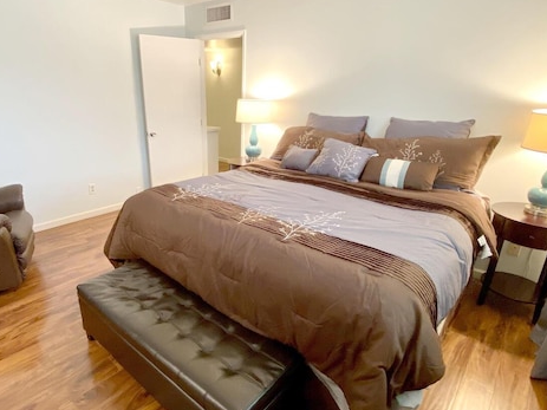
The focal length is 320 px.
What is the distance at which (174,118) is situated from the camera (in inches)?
156

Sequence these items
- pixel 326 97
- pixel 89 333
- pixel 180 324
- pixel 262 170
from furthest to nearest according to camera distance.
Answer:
pixel 326 97
pixel 262 170
pixel 89 333
pixel 180 324

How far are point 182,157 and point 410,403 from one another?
12.1 ft

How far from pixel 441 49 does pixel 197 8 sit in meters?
2.80

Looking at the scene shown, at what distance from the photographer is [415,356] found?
117cm

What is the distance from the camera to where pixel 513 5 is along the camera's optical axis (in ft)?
7.83

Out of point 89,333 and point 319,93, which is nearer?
point 89,333

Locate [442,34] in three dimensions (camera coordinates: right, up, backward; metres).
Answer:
(1.27, 1.30, -2.65)

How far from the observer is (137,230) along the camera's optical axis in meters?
1.89

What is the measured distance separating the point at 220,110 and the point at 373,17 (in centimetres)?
353

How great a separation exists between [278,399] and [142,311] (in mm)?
719

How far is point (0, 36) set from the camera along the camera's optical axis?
100 inches

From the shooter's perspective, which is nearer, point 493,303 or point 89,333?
point 89,333

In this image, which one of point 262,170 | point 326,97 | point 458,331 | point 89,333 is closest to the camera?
point 89,333

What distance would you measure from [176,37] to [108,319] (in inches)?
142

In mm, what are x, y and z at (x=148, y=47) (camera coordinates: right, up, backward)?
(-1418, 1756, -3518)

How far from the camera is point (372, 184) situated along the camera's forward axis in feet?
7.88

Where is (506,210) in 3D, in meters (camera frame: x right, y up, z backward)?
(1.51, -0.04, -2.31)

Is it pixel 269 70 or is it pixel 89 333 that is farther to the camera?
pixel 269 70

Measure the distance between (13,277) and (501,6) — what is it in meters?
3.84

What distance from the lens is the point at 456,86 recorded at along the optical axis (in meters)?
2.66

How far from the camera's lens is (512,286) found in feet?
8.04

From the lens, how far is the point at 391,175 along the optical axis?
2366 mm
